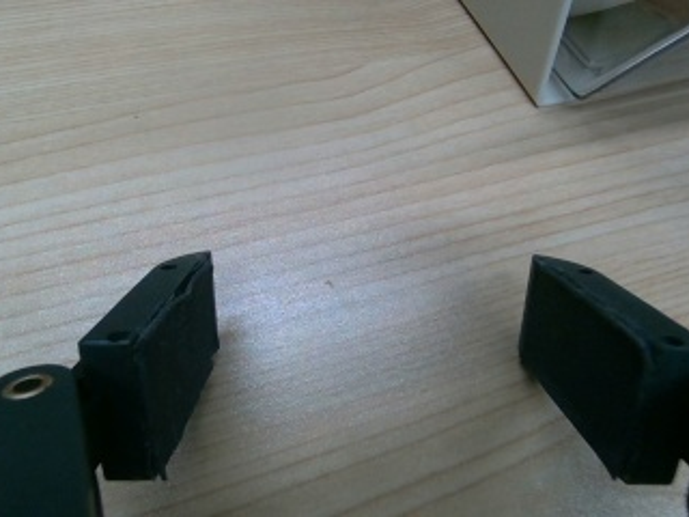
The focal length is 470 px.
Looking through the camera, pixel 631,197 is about 132 millimetres away.
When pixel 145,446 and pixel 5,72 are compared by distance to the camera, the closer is pixel 145,446.
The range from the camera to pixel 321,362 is 105 millimetres.
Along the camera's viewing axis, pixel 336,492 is 92 millimetres out.
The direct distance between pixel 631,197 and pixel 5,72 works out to 194 millimetres.
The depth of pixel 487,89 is 151 millimetres.
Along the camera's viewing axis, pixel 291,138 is 137 millimetres out.
